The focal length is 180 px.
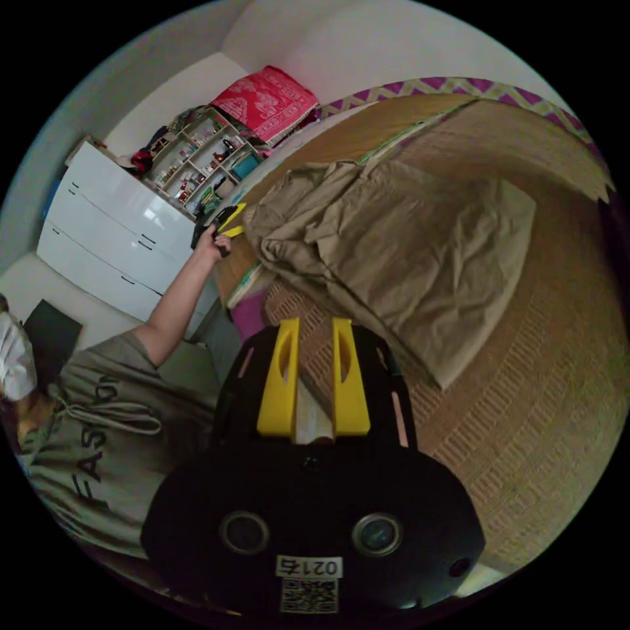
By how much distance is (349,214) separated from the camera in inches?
13.64

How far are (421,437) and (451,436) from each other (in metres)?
0.035

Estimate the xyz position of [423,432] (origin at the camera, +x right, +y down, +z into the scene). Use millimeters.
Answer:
(121, 128, 168)

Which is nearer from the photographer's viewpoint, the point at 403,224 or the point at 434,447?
the point at 434,447

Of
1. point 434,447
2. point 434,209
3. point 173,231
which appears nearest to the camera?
point 434,447

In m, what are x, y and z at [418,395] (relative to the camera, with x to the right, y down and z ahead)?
(0.117, 0.087, 0.186)

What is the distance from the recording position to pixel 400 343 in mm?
212

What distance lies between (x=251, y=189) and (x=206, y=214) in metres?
1.193

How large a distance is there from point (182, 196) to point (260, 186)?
1901 mm

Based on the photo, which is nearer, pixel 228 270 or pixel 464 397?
pixel 464 397

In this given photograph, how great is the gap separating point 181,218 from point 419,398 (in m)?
2.487

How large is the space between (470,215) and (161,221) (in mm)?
2506

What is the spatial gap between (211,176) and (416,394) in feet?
10.166

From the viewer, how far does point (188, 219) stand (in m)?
1.635

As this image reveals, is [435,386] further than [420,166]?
No

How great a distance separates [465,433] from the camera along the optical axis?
0.139 meters

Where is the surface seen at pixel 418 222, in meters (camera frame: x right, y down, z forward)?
(0.171, -0.164, 0.263)

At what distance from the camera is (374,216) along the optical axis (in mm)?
319

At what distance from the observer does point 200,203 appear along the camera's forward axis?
1.966 metres

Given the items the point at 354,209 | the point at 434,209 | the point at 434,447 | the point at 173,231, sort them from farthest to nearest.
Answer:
the point at 173,231
the point at 354,209
the point at 434,209
the point at 434,447

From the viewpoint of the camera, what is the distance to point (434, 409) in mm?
171

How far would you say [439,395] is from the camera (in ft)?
0.569

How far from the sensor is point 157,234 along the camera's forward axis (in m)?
1.498
